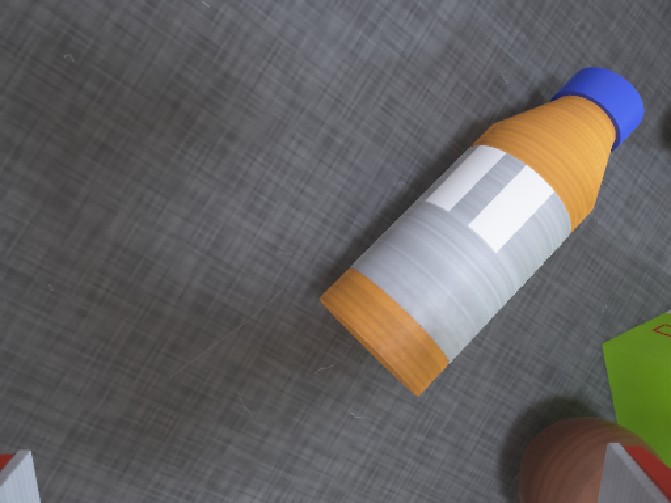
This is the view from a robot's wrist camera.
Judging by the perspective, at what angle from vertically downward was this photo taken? About 19 deg.
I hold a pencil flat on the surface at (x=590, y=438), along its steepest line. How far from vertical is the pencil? About 10 deg.
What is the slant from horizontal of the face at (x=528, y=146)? About 47 deg.
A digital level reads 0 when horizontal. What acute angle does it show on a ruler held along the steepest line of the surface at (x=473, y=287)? About 0 deg.
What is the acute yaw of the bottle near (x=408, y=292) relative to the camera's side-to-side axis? About 42 deg.
